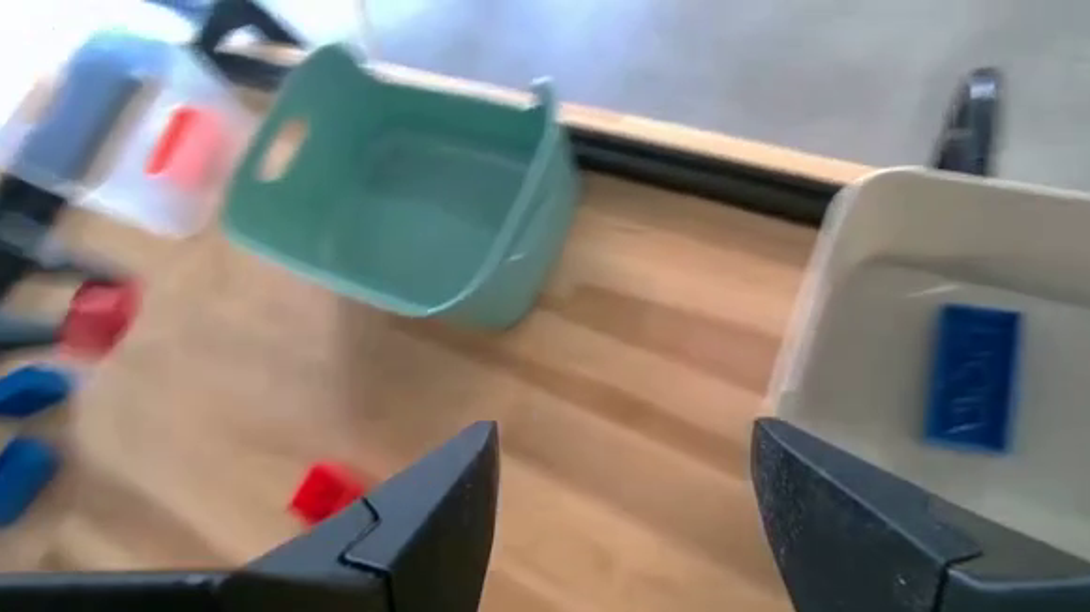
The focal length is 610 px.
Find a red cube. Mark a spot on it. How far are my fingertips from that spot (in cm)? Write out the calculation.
Where the fingertips would meet: at (633, 444), depth ≈ 10.9 cm
Red cube: at (331, 489), depth ≈ 36.3 cm
Ahead = object depth − fingertip depth = 36.3 − 10.9 = 25.4 cm
Right of the fingertips ≈ -15.6 cm
Down from the fingertips ≈ 7.0 cm
Total distance = √(ahead² + right² + down²) = √(25.4² + (-15.6)² + 7.0²) = 30.6 cm
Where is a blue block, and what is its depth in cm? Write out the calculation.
Position in the image: (972, 367)
Edges: (964, 447), (981, 307)
Size in pixels = √((981 − 964)² + (447 − 307)²) = 141 px
True size ≈ 6.5 cm
Distance = focal length × true size / size in pixels = 610 × 6.5 / 141 = 28.1 cm
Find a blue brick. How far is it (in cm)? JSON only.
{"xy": [30, 391], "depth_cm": 47.9}
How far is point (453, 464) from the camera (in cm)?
8.5
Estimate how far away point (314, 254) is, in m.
0.431
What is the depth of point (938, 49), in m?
1.209
